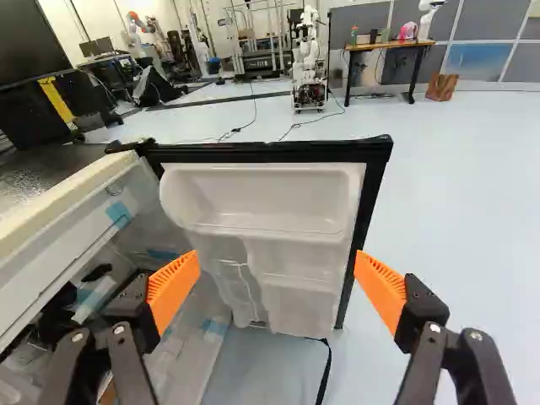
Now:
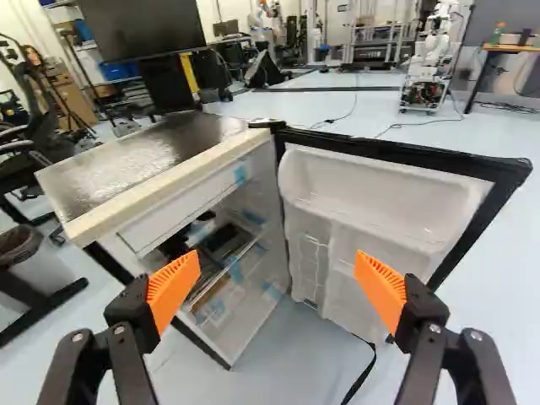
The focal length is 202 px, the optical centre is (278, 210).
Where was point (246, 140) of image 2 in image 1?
[102, 169]
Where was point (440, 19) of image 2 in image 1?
[307, 27]
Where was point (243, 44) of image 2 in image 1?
[123, 62]
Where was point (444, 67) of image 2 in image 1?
[320, 69]
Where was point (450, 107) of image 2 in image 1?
[333, 103]
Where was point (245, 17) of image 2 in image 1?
[119, 34]
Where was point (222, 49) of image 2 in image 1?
[96, 69]
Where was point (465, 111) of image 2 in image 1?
[345, 105]
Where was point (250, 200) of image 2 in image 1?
[150, 237]
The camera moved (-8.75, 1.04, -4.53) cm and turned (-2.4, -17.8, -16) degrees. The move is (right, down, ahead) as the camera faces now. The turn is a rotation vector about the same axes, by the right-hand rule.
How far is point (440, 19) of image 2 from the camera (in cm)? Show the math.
Same point in image 1: (307, 27)
Lens distortion: too large to triangulate
Depth by eye ~ 198.8 cm
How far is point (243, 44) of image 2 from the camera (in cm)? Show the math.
Same point in image 1: (123, 62)
Lens distortion: small
Without the rotation = (123, 62) rotated by (2.4, 17.8, 16) degrees = (242, 45)
Shift in x = 242 - 243 = -1 px, too small to triangulate
Depth by eye ~ 461.2 cm
